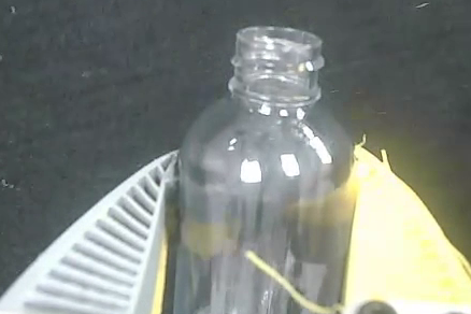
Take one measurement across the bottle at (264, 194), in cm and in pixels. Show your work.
True size ≈ 3.9 cm
Endpoints: (179, 192), (352, 197)
Size in the image = √((352 - 179)² + (197 - 192)²) = 173 px
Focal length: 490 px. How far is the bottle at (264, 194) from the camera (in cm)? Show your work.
Distance = focal length · true size / size in the image = 490 · 3.9 / 173 = 11.0 cm
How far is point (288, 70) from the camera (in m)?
0.107
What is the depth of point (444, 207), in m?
0.202
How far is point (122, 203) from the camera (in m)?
0.107
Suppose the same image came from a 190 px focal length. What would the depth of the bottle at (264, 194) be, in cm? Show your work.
Distance = focal length · true size / size in the image = 190 · 3.9 / 173 = 4.3 cm
